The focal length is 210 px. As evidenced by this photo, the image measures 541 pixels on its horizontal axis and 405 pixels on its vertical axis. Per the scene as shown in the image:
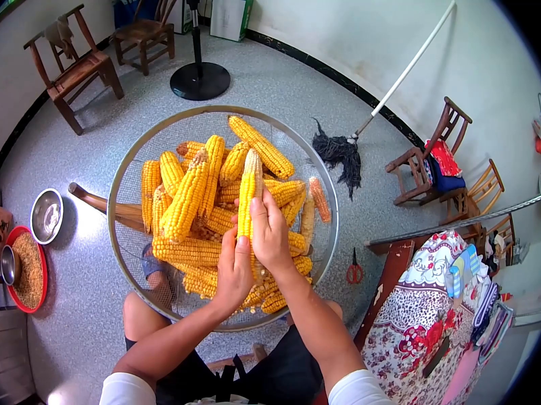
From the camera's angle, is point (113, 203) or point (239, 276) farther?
point (113, 203)

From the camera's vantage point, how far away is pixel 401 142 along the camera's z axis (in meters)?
1.38

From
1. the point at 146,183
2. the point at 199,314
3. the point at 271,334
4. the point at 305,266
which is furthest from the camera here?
the point at 271,334

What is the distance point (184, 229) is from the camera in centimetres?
31.9

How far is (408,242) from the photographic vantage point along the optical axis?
29.34 inches

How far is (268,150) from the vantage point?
0.50m

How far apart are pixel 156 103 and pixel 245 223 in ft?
3.42

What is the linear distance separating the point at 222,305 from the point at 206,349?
0.62 m

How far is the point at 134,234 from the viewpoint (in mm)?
717

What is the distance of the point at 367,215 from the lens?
1077 millimetres

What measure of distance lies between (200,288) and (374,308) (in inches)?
27.72

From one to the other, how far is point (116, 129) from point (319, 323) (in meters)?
1.21

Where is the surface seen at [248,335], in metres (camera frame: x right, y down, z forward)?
(-0.079, 0.554, 0.738)

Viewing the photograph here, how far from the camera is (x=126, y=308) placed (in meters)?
0.28

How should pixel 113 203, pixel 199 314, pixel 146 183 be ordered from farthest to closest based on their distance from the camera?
pixel 146 183 > pixel 113 203 > pixel 199 314

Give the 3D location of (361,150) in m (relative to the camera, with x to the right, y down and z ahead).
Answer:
(0.583, -0.328, 1.199)

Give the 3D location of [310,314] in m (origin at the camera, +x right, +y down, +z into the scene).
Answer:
(0.070, 0.184, 0.303)

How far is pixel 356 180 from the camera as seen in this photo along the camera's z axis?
1091mm

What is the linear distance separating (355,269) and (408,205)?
642 mm

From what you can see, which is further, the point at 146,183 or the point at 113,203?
the point at 146,183

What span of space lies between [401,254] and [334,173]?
0.55m

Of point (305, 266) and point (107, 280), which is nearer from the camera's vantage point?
point (305, 266)

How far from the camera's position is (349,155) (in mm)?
1083
